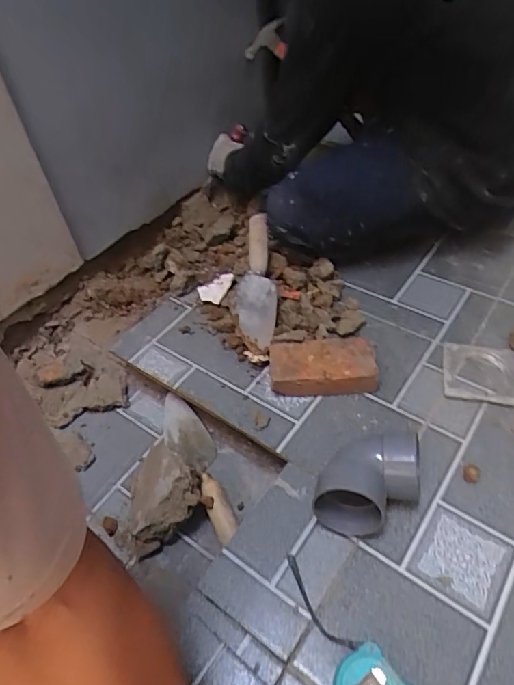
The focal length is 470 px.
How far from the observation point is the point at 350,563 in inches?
21.48

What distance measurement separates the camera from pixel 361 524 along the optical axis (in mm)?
549

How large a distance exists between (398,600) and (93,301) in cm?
76.3

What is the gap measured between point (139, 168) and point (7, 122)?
1.652ft

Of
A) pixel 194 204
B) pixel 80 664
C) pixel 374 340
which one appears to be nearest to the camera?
pixel 80 664

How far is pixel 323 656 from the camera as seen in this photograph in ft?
1.61

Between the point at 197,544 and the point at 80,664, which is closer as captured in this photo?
the point at 80,664

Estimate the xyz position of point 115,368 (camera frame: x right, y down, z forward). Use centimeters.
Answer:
(-26.4, 4.9, 88.4)

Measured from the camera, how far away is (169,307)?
88.0 centimetres

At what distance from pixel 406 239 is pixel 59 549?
0.85 meters

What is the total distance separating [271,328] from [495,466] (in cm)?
36.2

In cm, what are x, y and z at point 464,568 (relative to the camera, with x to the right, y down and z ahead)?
(23.4, 25.5, 53.6)

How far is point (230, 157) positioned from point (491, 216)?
1.806 feet

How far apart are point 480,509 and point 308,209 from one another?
0.52 metres

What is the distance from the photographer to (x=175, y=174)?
3.950 feet

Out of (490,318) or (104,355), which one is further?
(104,355)

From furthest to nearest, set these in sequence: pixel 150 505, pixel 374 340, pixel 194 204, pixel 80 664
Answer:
pixel 194 204
pixel 374 340
pixel 150 505
pixel 80 664

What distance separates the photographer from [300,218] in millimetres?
820

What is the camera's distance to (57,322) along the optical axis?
3.110ft

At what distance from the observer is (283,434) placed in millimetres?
668

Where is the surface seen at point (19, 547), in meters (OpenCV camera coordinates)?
(-0.123, 0.106, 0.246)

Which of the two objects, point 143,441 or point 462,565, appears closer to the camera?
point 462,565

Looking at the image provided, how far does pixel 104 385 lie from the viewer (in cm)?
83.5
